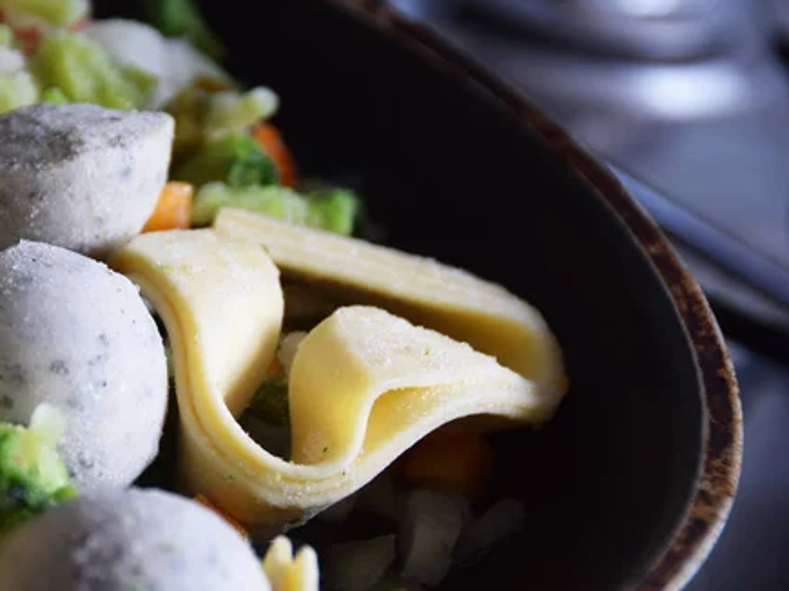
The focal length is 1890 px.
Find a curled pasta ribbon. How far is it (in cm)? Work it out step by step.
Pixel: (327, 379)
Edges: (113, 263), (545, 419)
Span in the image = sqrt((545 - 113)^2 + (419 - 263)^2) = 459 px
Real span: about 5.4 cm
Distance from the camera = focal length * real span / span in the image = 1890 * 5.4 / 459 = 22.2 cm
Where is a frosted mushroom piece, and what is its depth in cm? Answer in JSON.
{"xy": [46, 180], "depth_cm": 22.2}
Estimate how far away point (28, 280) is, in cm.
20.4
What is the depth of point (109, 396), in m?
0.203
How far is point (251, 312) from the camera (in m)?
0.227
